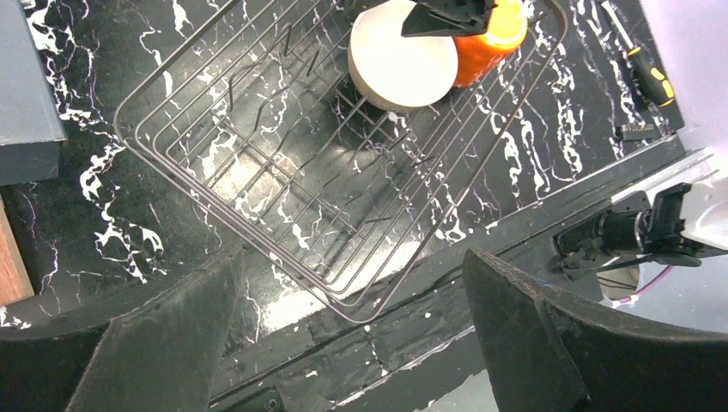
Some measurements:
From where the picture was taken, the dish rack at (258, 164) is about 397 millimetres away.
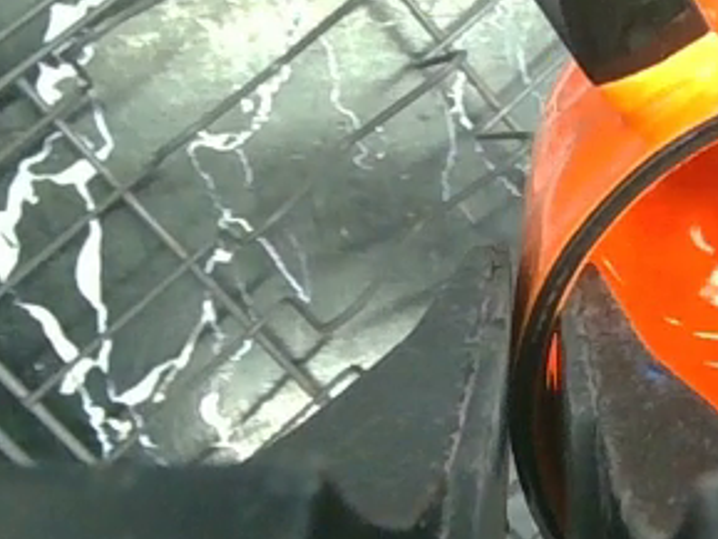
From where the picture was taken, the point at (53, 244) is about 365 millimetres away.
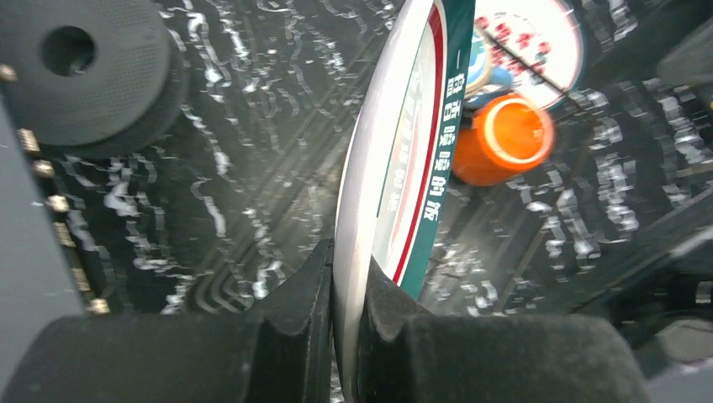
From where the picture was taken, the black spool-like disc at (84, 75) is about 368 millimetres away.
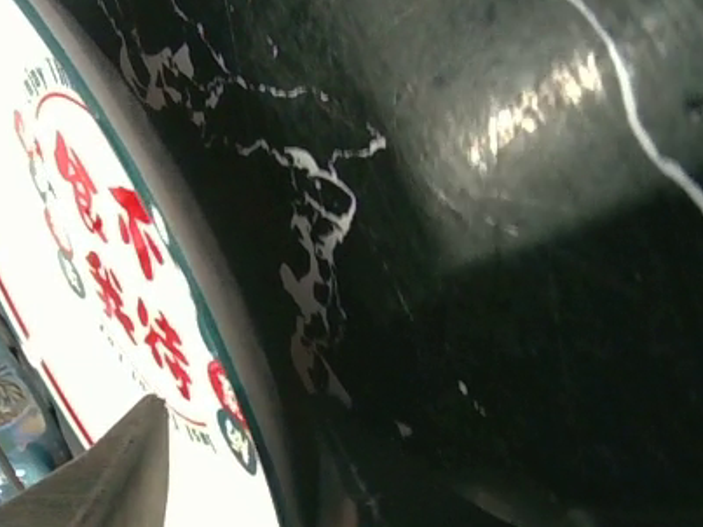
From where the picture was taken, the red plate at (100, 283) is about 215 millimetres away.
